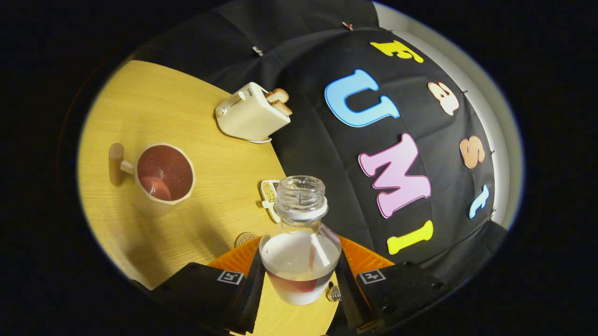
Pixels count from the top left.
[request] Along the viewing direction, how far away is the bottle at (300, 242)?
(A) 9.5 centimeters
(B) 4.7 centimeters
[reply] (A)
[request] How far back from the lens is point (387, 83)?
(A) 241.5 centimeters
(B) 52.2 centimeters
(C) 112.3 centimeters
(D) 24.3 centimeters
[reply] (B)
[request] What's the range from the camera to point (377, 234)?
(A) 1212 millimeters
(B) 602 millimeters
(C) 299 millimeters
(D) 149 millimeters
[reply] (B)
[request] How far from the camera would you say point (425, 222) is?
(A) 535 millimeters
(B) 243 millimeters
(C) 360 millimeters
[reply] (A)
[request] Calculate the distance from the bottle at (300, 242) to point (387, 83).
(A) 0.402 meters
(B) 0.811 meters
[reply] (B)
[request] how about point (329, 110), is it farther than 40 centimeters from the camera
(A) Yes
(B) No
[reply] (A)
